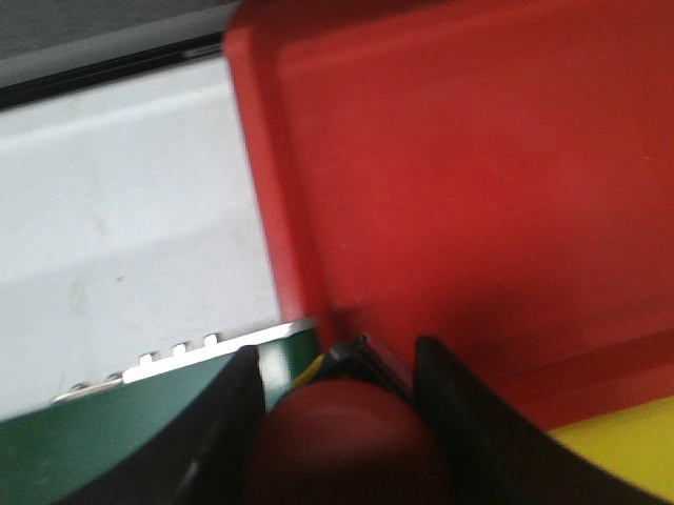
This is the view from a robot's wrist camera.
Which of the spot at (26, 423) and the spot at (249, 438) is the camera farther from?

the spot at (26, 423)

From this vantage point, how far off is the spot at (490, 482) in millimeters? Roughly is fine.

63 mm

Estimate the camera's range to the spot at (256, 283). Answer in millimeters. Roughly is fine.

287 mm

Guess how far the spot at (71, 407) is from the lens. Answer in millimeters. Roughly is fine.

212 mm

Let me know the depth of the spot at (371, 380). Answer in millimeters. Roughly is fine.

107 mm

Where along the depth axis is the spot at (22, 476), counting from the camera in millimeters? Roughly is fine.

208 mm

